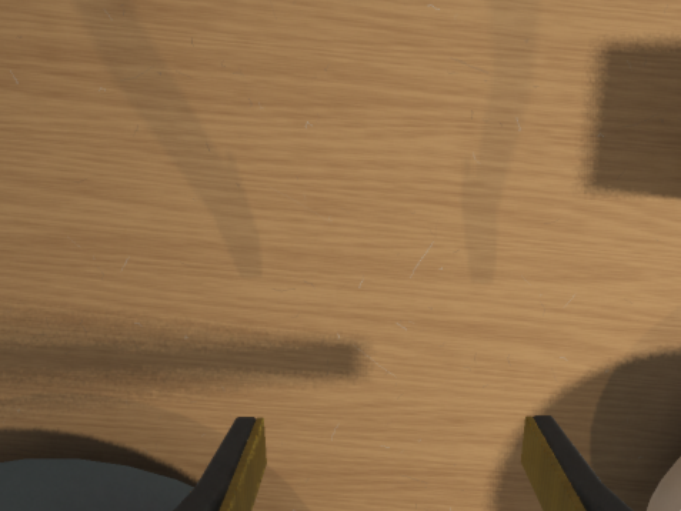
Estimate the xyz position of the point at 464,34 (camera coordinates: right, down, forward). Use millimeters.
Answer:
(40, -71, 146)

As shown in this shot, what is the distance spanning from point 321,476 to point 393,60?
17.1cm

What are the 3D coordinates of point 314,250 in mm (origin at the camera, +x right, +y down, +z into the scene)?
(-9, -2, 172)

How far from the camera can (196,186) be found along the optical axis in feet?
0.555

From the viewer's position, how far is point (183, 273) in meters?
0.180

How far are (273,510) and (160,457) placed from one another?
55 millimetres

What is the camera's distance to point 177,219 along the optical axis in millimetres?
173

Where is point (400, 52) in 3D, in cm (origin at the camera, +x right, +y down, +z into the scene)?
(2.0, -6.6, 15.0)

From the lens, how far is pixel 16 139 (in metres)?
0.170

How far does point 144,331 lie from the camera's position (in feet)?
0.618

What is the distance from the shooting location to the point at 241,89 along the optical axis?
0.518 ft

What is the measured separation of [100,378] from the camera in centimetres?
19.7

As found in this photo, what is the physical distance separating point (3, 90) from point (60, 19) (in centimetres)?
3.2

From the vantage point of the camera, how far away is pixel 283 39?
0.152 metres

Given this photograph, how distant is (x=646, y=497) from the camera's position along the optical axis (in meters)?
0.193
